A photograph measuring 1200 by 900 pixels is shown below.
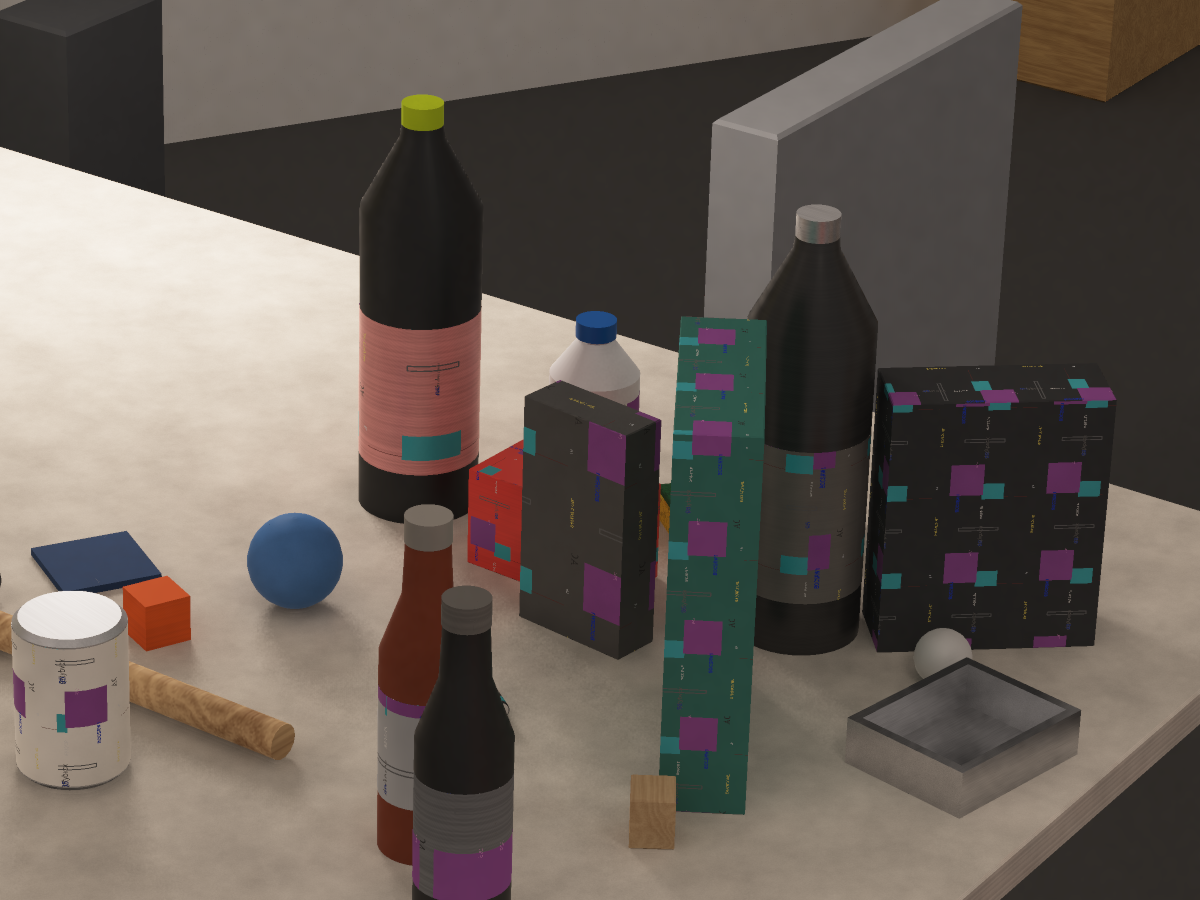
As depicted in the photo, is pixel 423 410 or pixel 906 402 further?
pixel 423 410

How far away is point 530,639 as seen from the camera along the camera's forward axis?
2.901 metres

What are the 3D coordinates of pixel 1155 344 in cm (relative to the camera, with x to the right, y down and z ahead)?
(67.9, -12.9, 514.3)

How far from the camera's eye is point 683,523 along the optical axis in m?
2.608

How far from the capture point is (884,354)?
4.282 metres

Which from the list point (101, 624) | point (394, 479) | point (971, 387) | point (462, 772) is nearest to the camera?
point (462, 772)

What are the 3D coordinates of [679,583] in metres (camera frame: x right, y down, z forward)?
(0.050, 0.083, 2.626)

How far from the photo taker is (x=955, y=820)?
269.9 centimetres

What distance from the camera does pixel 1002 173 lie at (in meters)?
4.400

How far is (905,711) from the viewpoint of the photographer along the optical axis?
2781 millimetres

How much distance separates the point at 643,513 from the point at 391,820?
33.2 centimetres

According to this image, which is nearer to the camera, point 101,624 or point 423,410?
point 101,624

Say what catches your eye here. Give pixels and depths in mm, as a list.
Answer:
- ball [940, 651]: 2835 mm
- tray [962, 737]: 2790 mm

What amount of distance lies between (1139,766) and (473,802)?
1.770 ft

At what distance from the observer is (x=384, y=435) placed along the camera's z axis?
302.9cm

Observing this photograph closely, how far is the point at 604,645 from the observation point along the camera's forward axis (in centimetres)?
288.2

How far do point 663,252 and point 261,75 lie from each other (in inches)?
26.29

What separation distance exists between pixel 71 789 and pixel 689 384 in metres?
0.476
